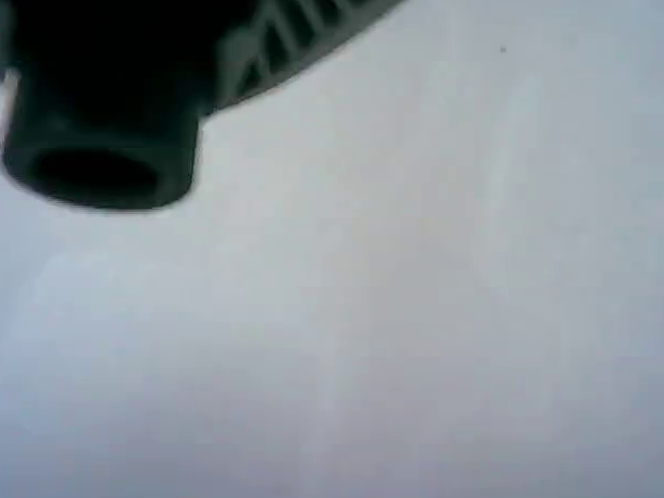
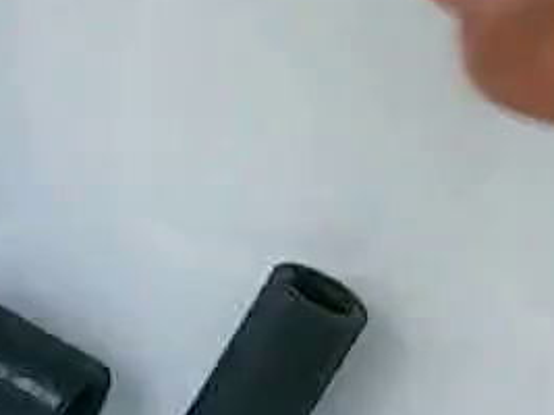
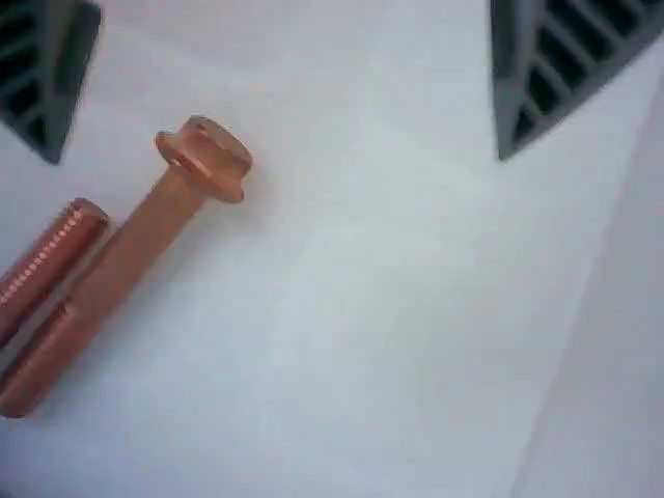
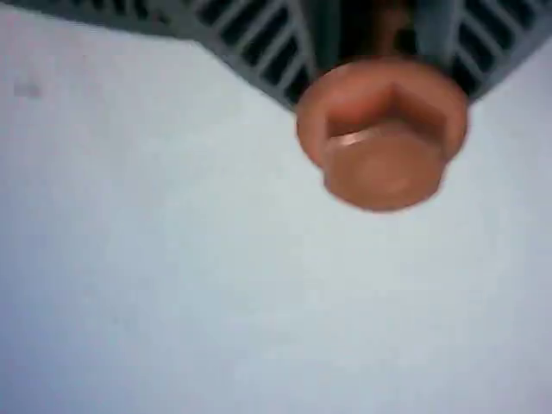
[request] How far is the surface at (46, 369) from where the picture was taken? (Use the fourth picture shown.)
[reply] Roughly 20.5 cm.
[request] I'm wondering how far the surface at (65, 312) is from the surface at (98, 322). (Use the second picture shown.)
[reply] Roughly 1.1 cm.
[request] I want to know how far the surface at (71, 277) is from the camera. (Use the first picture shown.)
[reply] Roughly 21.6 cm.
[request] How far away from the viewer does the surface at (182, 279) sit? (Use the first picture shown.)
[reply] Roughly 21.3 cm.
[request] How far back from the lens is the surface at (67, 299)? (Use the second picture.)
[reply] Roughly 31.2 cm.
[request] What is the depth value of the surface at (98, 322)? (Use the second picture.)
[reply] Roughly 31.2 cm.
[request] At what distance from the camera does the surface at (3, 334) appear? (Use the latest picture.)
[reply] Roughly 21.0 cm.
